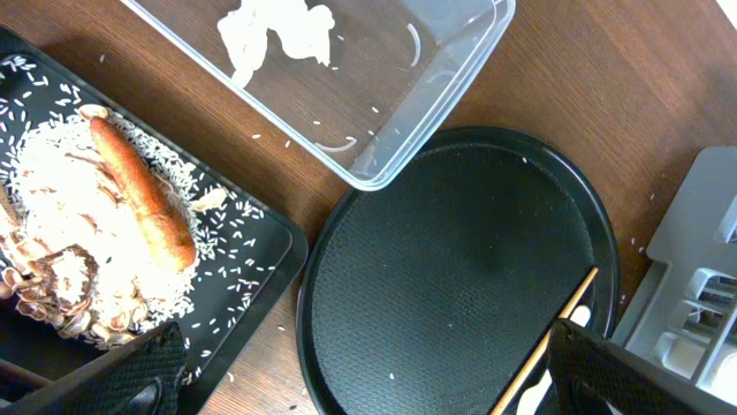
Between the spot at (549, 271) and the spot at (415, 143), the one that lies farther from the camera is the spot at (549, 271).
Relative to the camera, the spot at (380, 112) sits at a depth of 34.6 cm.
In camera coordinates, the spot at (489, 236) has a depth of 39.0 cm.
In camera coordinates, the spot at (386, 389) has a depth of 37.2 cm.
Comparing the spot at (525, 166) with the spot at (245, 187), the nearer to the camera is the spot at (245, 187).
